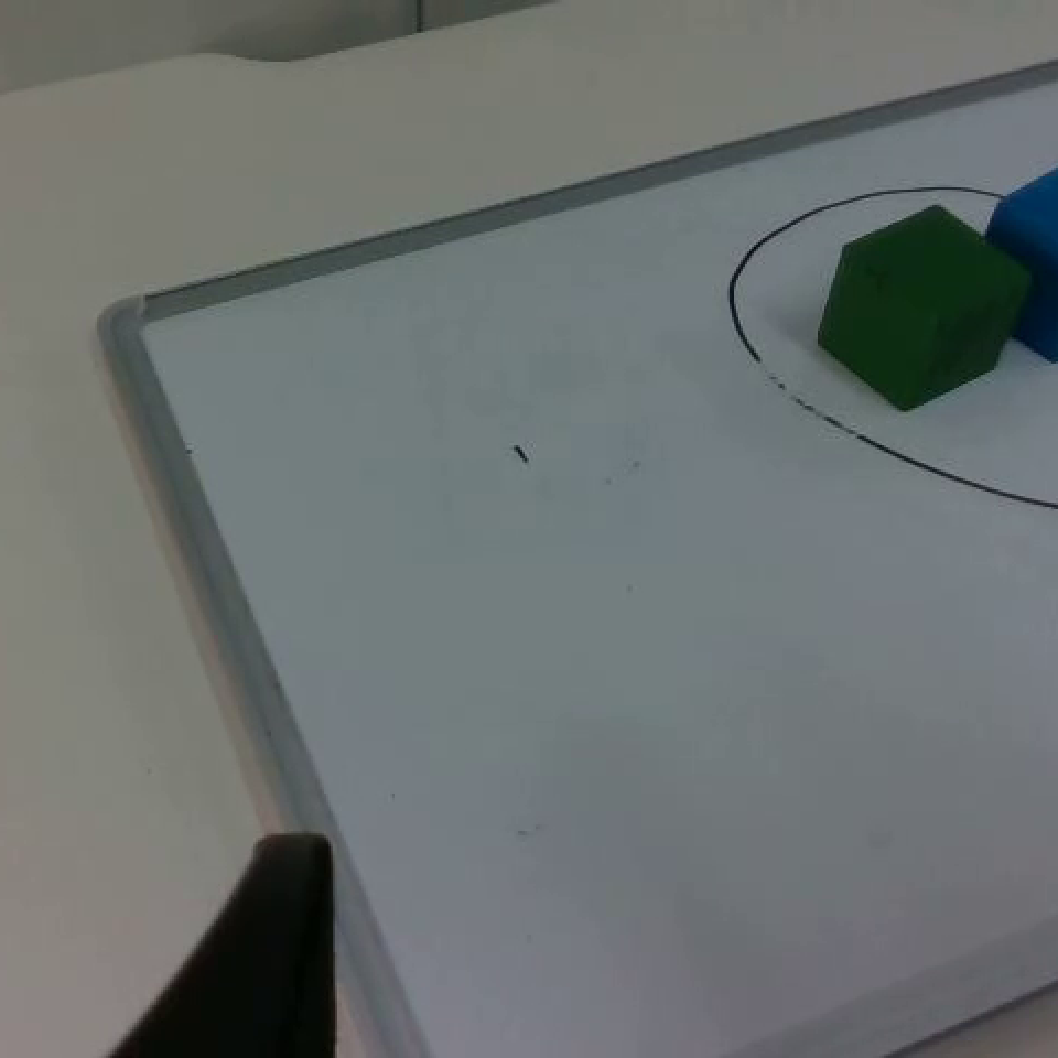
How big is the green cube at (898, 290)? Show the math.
Physical size ≈ 7.7 cm
Opposite edges: (843, 249), (995, 363)
Size in pixels = √((995 − 843)² + (363 − 249)²) = 190 px
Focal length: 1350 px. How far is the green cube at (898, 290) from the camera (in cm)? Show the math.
Distance = focal length × physical size ÷ size in pixels = 1350 × 7.7 ÷ 190 = 54.7 cm
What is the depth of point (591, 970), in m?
0.390
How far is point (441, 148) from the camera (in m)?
0.668
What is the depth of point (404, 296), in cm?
59.1
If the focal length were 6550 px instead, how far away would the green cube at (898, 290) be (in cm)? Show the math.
Distance = focal length × physical size ÷ size in pixels = 6550 × 7.7 ÷ 190 = 265.4 cm
